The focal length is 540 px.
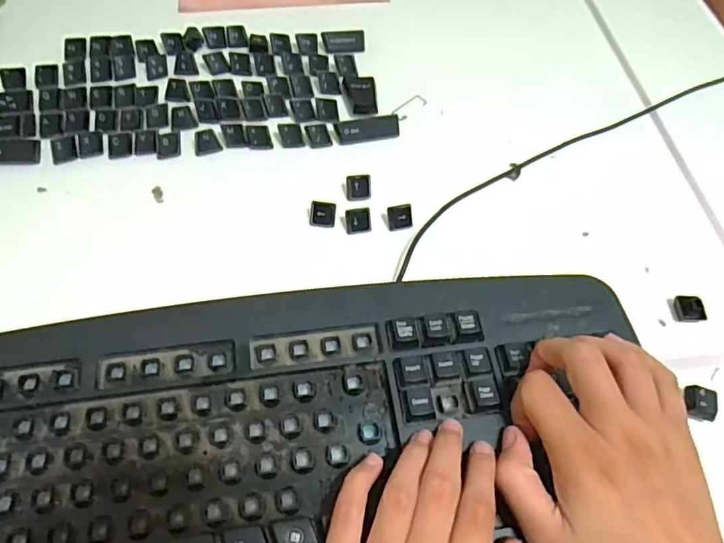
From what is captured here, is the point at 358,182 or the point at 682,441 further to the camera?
the point at 358,182

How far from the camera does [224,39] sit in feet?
1.50

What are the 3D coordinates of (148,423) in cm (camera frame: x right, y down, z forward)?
(-11.7, 8.3, 29.2)

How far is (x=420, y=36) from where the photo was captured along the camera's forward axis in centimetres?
49.1

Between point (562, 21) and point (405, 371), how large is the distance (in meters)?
0.40

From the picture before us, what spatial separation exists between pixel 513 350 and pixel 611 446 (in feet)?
0.25

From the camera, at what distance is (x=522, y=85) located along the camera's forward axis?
0.47 metres

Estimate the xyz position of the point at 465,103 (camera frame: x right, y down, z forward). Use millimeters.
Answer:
(86, -141, 452)

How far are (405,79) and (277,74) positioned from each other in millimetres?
108

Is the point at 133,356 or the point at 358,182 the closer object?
the point at 133,356

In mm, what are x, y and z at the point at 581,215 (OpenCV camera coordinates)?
(162, -41, 400)

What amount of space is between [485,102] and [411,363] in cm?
25.5

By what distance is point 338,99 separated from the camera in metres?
0.43

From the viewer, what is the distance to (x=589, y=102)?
459 millimetres

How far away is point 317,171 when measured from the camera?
16.01 inches

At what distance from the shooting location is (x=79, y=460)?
28.0 cm

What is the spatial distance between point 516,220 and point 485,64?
6.70 inches

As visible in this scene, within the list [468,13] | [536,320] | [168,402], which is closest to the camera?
[168,402]

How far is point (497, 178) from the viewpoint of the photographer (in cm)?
41.3

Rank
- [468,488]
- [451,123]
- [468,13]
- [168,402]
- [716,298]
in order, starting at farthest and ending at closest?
[468,13] > [451,123] > [716,298] > [168,402] > [468,488]

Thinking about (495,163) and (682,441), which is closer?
(682,441)

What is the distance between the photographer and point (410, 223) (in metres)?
0.38

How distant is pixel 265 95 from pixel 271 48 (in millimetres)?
63
